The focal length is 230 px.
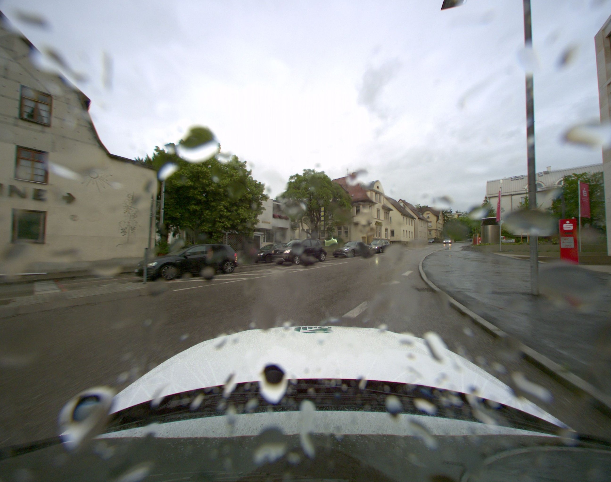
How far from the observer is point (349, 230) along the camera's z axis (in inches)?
1577

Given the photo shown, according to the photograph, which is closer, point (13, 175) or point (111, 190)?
point (13, 175)

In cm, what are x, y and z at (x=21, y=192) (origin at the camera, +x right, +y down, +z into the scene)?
(-1399, -224, 1108)

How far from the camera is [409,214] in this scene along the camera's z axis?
54439 mm

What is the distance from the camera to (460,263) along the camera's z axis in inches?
450

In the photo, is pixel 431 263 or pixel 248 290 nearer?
pixel 248 290

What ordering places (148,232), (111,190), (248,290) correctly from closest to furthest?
(248,290), (111,190), (148,232)

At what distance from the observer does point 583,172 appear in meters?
41.0

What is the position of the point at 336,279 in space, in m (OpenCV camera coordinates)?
(1.00, 1.46, 8.49)

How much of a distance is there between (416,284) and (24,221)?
18.1 m

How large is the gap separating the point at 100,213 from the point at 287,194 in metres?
21.5

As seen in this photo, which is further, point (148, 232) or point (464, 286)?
point (148, 232)

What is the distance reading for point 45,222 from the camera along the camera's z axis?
38.2 feet

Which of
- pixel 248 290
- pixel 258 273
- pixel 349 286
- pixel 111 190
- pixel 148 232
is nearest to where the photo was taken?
pixel 248 290

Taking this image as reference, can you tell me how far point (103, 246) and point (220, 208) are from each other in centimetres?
758

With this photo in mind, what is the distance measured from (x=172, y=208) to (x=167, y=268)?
9.95 m

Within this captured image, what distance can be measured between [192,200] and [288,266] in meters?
10.4

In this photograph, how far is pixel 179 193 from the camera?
18159 mm

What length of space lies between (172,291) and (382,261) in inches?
456

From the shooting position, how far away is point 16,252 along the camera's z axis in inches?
430

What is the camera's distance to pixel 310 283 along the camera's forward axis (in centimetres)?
764

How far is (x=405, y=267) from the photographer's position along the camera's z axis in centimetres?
1190

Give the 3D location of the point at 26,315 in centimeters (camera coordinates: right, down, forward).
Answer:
(-557, 148, 450)
